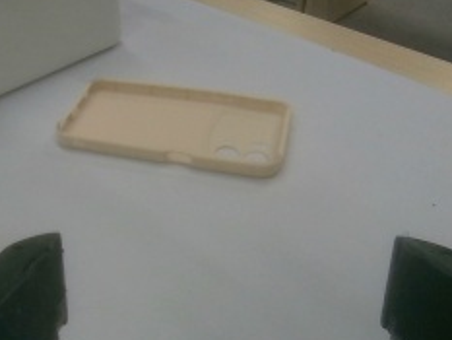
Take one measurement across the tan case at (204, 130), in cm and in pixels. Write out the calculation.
True size ≈ 16.4 cm
Edges: (71, 112), (288, 142)
Size in pixels = √((288 − 71)² + (142 − 112)²) = 219 px
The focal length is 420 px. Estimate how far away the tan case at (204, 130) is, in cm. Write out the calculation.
Depth = focal length × true size ÷ size in pixels = 420 × 16.4 ÷ 219 = 31.5 cm
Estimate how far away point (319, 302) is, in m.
0.21
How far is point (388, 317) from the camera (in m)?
0.10
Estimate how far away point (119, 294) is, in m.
0.22
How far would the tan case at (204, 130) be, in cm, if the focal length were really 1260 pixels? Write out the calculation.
Depth = focal length × true size ÷ size in pixels = 1260 × 16.4 ÷ 219 = 94.4 cm
